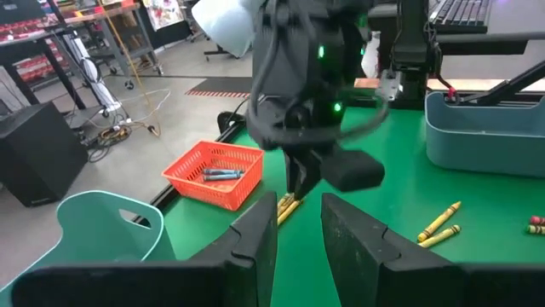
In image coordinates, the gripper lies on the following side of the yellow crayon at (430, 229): left.
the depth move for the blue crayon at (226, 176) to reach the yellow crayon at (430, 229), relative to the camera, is closer
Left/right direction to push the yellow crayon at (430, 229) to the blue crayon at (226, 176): left.
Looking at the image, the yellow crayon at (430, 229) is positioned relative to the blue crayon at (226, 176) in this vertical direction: down.
